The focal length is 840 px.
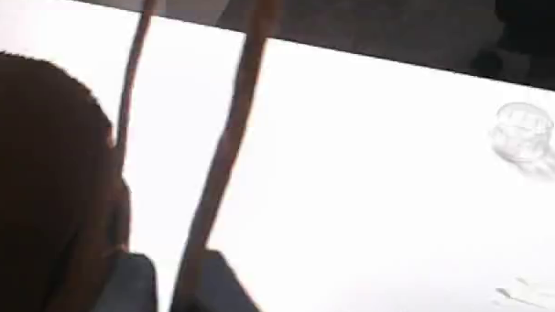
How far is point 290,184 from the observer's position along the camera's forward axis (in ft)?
2.002

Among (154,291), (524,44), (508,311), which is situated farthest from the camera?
(524,44)

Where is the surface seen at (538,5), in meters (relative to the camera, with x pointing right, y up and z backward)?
(0.429, 0.253, -1.488)

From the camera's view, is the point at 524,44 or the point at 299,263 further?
the point at 524,44

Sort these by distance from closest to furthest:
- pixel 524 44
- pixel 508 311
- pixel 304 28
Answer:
pixel 508 311 < pixel 524 44 < pixel 304 28

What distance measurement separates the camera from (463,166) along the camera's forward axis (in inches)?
25.42

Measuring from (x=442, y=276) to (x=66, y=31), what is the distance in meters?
0.394

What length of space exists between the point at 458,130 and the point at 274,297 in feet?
0.764

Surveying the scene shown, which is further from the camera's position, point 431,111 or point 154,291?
point 431,111

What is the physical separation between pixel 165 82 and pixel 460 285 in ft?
0.942

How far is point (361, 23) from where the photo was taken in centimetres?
223.0

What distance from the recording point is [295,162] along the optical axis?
630mm

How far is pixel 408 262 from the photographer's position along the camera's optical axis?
56.5cm

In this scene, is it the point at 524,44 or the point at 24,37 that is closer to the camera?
the point at 24,37

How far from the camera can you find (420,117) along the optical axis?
686 mm

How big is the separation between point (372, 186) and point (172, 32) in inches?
9.85

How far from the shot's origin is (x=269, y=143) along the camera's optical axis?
2.112 feet

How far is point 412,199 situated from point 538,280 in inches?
3.84

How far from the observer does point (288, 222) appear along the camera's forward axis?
0.580 m

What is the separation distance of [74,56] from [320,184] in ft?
0.822

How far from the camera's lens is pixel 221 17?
85.70 inches

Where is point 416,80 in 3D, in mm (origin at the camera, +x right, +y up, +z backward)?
(114, 63, -727)

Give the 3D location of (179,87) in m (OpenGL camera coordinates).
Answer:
(-0.082, 0.057, -0.689)
